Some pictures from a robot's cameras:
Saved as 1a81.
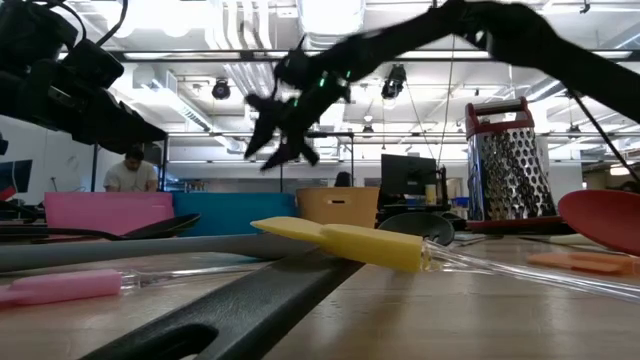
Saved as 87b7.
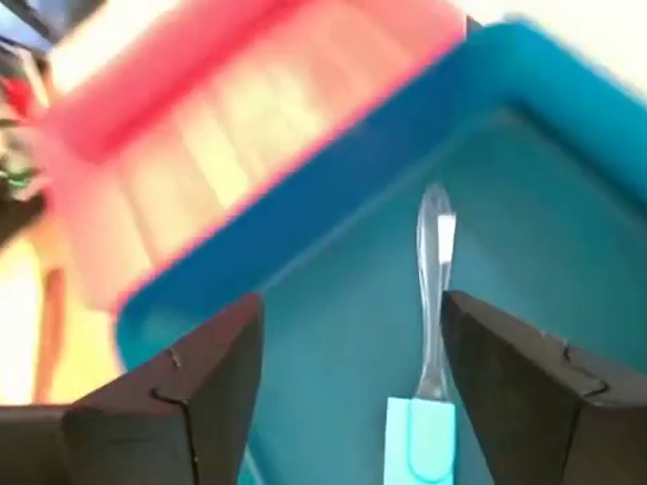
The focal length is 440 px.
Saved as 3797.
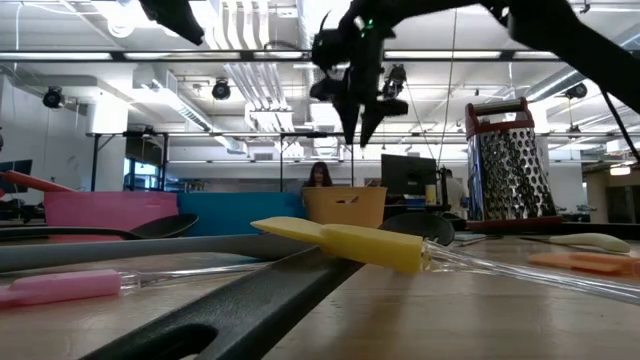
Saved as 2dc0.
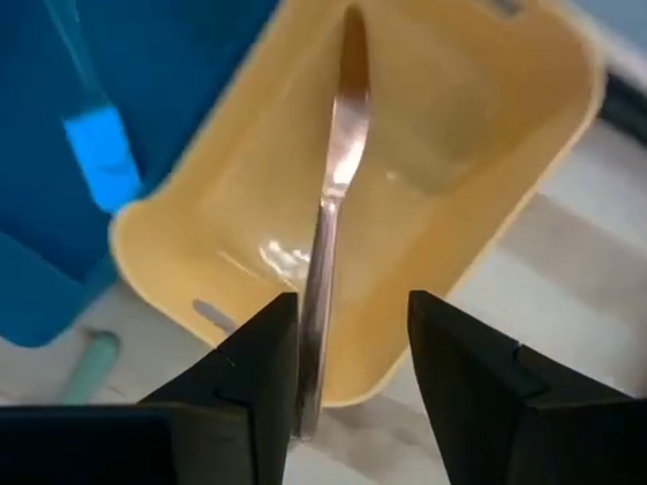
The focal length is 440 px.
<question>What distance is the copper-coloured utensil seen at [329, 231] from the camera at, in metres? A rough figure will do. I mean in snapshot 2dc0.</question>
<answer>about 0.22 meters</answer>
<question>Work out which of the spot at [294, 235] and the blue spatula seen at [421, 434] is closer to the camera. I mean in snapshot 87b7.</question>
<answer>the blue spatula seen at [421, 434]</answer>
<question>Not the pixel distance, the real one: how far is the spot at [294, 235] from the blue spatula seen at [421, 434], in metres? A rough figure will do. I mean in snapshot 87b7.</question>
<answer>about 0.13 meters</answer>
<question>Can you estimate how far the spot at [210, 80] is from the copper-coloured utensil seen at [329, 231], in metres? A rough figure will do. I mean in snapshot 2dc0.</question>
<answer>about 0.12 meters</answer>
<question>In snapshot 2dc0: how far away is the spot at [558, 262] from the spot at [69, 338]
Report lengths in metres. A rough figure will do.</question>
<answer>about 0.32 meters</answer>
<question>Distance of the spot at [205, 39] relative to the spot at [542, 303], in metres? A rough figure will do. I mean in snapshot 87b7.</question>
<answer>about 0.30 meters</answer>
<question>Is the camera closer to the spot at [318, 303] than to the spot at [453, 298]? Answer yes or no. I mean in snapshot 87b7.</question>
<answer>no</answer>
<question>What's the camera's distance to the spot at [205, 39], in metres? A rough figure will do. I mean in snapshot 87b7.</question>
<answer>about 0.34 meters</answer>
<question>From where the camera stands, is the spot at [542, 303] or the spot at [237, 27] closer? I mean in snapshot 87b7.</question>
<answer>the spot at [542, 303]</answer>
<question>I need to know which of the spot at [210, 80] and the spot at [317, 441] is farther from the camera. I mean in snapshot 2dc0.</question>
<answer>the spot at [317, 441]</answer>
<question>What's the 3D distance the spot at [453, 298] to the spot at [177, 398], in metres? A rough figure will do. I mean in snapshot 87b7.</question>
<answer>about 0.06 meters</answer>
